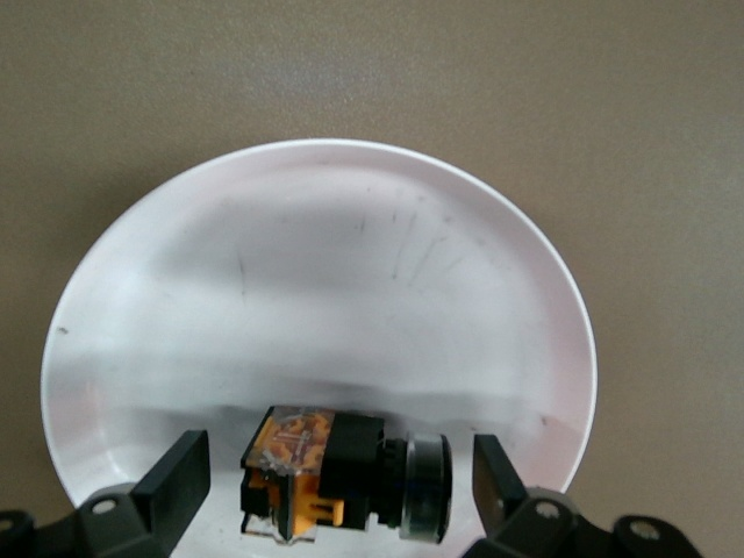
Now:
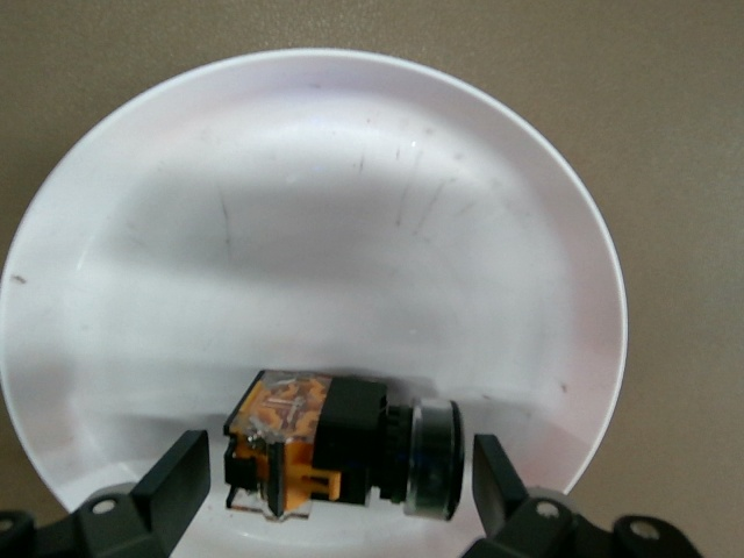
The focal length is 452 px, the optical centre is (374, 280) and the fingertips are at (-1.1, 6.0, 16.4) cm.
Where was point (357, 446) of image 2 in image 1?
[358, 477]
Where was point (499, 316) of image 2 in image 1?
[484, 357]
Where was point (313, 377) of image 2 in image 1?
[317, 412]
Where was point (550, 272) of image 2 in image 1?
[529, 318]
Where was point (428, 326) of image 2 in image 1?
[421, 364]
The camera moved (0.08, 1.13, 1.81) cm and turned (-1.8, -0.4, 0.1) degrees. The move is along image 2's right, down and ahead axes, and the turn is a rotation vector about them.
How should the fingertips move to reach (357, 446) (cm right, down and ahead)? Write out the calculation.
Match in image 1: (358, 477)
Lens distortion: small
With the camera's turn undone = (358, 477) rotated by (1.8, 0.4, -0.1) degrees = (362, 460)
Shift in y = 460 - 446 = 14 px
Pixels from centre = 460 - 280 = 180 px
Depth = (focal length * move down - pixels from centre * move ahead) / shift = (452 * 1.13 - 180 * 1.81) / 14 = (510.76 - 325.8) / 14 = 184.96 / 14 = 13.2 cm
Right of the camera = (x - centre x) * depth / focal length = (357 - 374) * 13.2 / 452 = -0.5 cm
Down from the camera = (y - centre y) * depth / focal length = (446 - 280) * 13.2 / 452 = 4.8 cm
Offset = (right, down, depth) - fingertips = (-0.5, 4.8, 13.2) - (-1.1, 6.0, 16.4) = (0.6, -1.2, -3.2) cm
Between the fingers? maybe
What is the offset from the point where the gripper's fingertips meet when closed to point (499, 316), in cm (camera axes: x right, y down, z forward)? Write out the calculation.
Match in image 1: (484, 357)
Lens distortion: small
With the camera's turn undone = (484, 357) rotated by (1.8, 0.4, -0.1) degrees = (487, 342)
Shift in y = 342 - 316 = 26 px
Pixels from centre = 342 - 280 = 62 px
Depth = (focal length * move down - pixels from centre * move ahead) / shift = (452 * 1.13 - 62 * 1.81) / 26 = (510.76 - 112.22) / 26 = 398.54 / 26 = 15.3 cm
Right of the camera = (x - centre x) * depth / focal length = (499 - 374) * 15.3 / 452 = 4.2 cm
Down from the camera = (y - centre y) * depth / focal length = (316 - 280) * 15.3 / 452 = 1.2 cm
Offset = (right, down, depth) - fingertips = (4.2, 1.2, 15.3) - (-1.1, 6.0, 16.4) = (5.3, -4.8, -1.1) cm
Between the fingers? no
